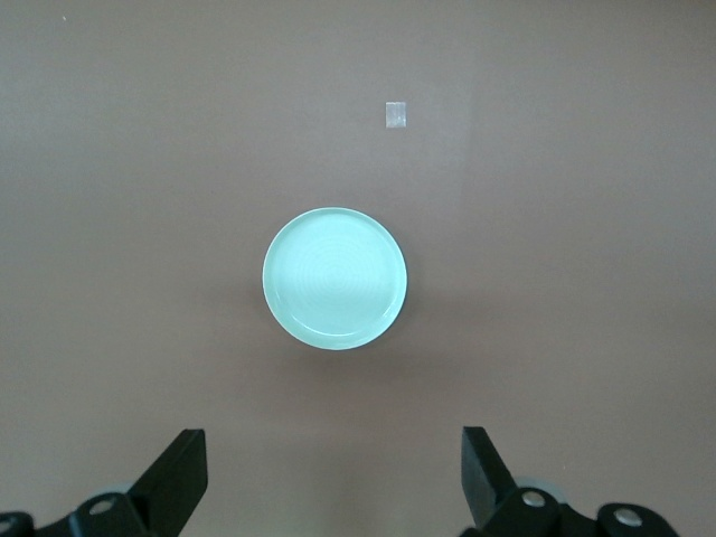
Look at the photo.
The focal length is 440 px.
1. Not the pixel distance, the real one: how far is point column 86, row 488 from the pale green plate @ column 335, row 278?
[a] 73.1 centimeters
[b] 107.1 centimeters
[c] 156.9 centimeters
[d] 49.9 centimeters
[d] 49.9 centimeters
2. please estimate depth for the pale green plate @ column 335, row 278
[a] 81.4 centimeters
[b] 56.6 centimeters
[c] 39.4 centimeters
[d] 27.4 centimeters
[b] 56.6 centimeters
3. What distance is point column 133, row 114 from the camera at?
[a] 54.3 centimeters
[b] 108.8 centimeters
[a] 54.3 centimeters
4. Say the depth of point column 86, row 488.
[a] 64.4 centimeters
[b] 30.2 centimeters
[a] 64.4 centimeters
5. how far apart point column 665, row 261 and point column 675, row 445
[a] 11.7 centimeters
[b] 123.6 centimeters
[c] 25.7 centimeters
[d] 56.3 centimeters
[c] 25.7 centimeters
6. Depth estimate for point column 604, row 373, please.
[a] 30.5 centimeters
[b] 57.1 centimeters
[b] 57.1 centimeters
